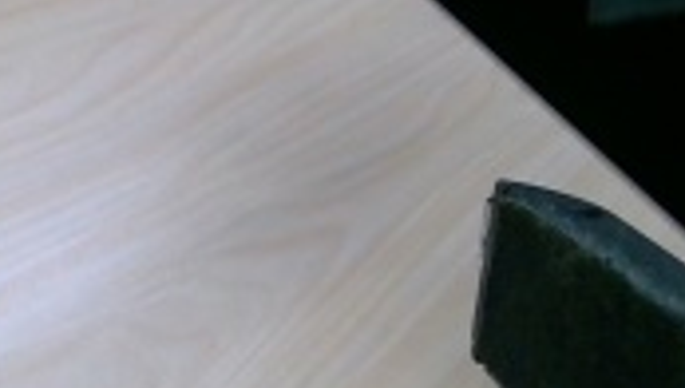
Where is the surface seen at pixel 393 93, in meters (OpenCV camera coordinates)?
(0.025, -0.055, 0.480)

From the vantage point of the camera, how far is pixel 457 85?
0.52m

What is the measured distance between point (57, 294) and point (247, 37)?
19.8cm

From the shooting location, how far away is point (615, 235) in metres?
0.09

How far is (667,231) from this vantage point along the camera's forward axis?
0.54m

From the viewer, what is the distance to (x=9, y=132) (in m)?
0.32

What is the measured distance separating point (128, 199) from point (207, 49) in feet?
0.38

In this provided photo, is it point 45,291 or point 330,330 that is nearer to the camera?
point 45,291

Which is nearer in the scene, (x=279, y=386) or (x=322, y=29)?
(x=279, y=386)

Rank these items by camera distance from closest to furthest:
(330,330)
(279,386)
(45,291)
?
(45,291)
(279,386)
(330,330)

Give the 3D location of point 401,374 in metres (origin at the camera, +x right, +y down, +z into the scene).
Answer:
(0.022, 0.072, 0.357)

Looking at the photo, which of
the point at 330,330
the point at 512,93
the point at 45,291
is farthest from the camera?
the point at 512,93

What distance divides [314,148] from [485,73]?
16.6 centimetres

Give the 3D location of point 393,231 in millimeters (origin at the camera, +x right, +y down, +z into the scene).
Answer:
(21, 17, 409)

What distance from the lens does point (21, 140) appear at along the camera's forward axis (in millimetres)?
324

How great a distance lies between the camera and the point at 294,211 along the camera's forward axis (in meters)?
0.38

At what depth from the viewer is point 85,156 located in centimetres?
33.7

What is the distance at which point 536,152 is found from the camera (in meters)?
0.52

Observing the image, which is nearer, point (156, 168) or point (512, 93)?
point (156, 168)

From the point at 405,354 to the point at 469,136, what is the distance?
0.535ft

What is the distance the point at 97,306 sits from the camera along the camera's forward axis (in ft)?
0.98

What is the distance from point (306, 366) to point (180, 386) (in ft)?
0.18

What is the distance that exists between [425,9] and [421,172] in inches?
5.86
